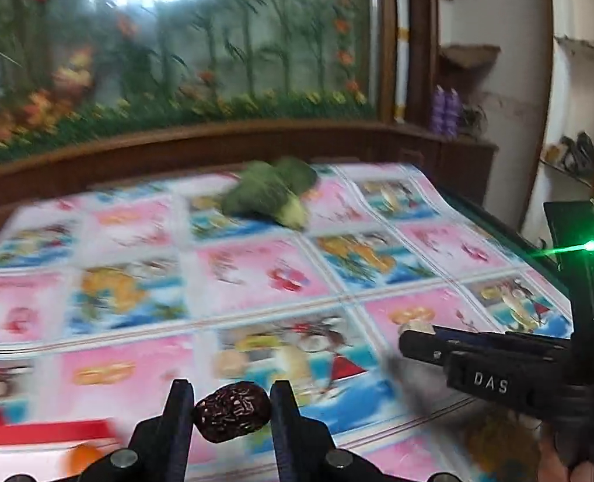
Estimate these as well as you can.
<question>Could you check if the point at (489,125) is closer to the camera than 100 centimetres?</question>
<answer>Nope</answer>
<question>What's the distance between the point at (280,171) and the point at (262,447)?</question>
<answer>36.8 centimetres</answer>
<question>Need the closer of the point at (280,171) and the point at (143,387) to the camera.</question>
<answer>The point at (143,387)</answer>
<question>Is distance camera to the point at (262,447) smaller than 9 centimetres?</question>
<answer>Nope</answer>
<question>Of the point at (398,232) and the point at (76,150), which lies nearer to the camera?</question>
<answer>The point at (398,232)</answer>
<question>Please give distance of the point at (143,387) from the point at (35,287).</question>
<answer>21.6 centimetres</answer>
<question>Next, the distance between the point at (398,232) and the point at (489,125).</question>
<answer>148.3 centimetres</answer>
